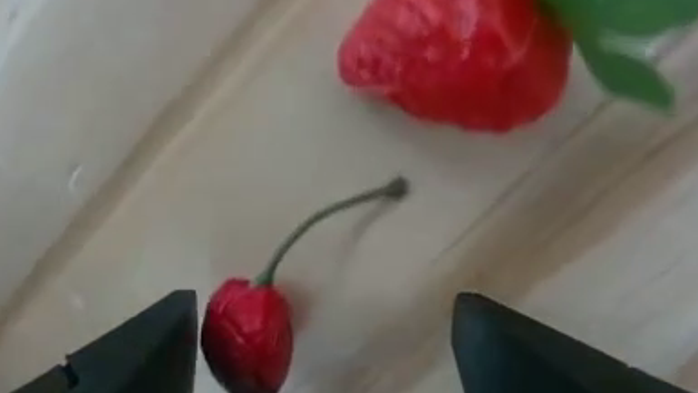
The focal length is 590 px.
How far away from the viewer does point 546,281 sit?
11.5cm

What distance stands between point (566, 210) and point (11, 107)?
0.107 metres

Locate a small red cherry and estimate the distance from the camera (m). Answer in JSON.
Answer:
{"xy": [247, 339], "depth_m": 0.097}

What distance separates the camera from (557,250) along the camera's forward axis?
114 mm

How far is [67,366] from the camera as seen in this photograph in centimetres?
6.9

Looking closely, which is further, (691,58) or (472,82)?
(691,58)

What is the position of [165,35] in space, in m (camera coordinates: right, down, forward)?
(-0.034, -0.030, 0.105)

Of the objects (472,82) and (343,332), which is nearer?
(472,82)

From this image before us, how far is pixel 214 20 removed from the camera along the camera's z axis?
0.344 feet

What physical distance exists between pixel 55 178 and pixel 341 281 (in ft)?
0.201

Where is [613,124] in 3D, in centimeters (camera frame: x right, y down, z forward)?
(4.5, -1.2, 10.8)

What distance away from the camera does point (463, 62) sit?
0.084 meters

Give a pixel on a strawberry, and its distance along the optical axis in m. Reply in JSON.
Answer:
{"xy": [468, 19], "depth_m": 0.082}

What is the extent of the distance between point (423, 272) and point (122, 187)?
61 millimetres

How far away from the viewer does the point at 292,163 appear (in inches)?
4.35

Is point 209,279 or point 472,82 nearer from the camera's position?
point 472,82

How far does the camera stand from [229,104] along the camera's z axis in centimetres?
10.8

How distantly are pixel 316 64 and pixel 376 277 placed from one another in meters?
0.042

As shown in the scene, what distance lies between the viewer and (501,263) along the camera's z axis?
0.375ft
